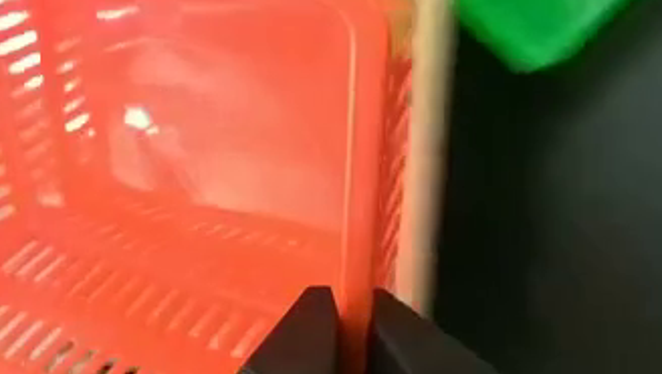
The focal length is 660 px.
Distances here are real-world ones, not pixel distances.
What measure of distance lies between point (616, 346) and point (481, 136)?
0.165 m

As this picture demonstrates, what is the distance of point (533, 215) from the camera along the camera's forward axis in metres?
0.454

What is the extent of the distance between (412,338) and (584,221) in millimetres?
388

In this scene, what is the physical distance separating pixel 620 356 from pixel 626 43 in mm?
202

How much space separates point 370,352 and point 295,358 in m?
0.016

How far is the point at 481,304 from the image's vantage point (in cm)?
46.1

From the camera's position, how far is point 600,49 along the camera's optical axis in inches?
17.71

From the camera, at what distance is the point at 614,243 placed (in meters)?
0.428

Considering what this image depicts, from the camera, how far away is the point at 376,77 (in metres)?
0.084

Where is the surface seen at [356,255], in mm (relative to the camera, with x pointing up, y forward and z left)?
(-10, 93, -3)

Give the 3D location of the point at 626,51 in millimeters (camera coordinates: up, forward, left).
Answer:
(88, 442, -193)

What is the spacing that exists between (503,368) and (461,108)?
7.35 inches

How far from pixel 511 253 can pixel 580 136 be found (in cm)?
9.0

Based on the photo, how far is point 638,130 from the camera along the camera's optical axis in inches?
17.00

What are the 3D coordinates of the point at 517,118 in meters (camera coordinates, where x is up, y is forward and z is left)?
(0.048, 0.469, -0.130)

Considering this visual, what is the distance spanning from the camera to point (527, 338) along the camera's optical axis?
443mm

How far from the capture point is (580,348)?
1.402 ft

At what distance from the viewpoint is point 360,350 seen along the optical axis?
92 millimetres
